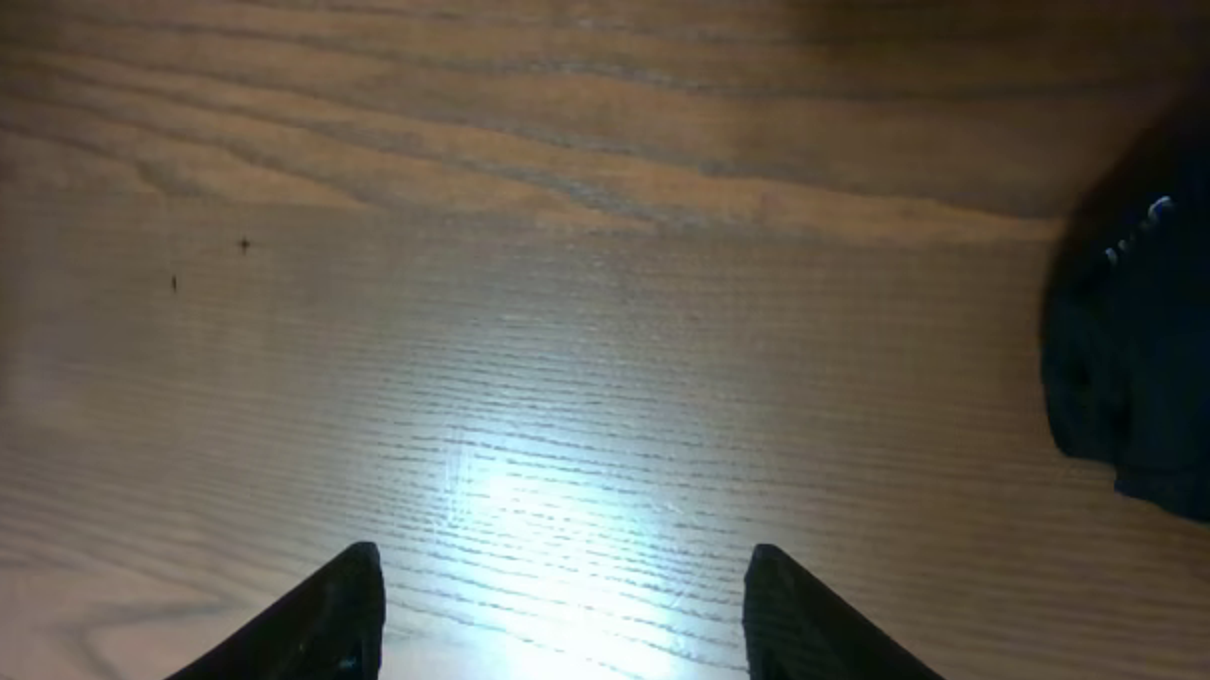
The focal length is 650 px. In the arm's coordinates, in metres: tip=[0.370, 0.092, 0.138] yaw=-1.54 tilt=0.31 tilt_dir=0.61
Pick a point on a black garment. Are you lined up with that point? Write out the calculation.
Black garment: at (1127, 301)
Where the gripper would land: (636, 384)
Offset right in the image: about 0.133 m
Offset up in the image: about 0.037 m
Image right, in the arm's axes = (cos(yaw), sin(yaw)) = (cos(-1.54), sin(-1.54)) = (0.031, -1.000)
Image up, in the arm's axes = (-sin(yaw), cos(yaw)) = (1.000, 0.031)
Move = offset right * image right + offset up * image up = 0.133 * (0.031, -1.000) + 0.037 * (1.000, 0.031) = (0.041, -0.132) m
Goal = tip + move = (0.370, 0.092) + (0.041, -0.132) = (0.411, -0.040) m
Distance to move = sqrt(0.041^2 + (-0.132)^2) = 0.138 m
Lined up (within 0.02 m)? 0.138 >= 0.02, so no
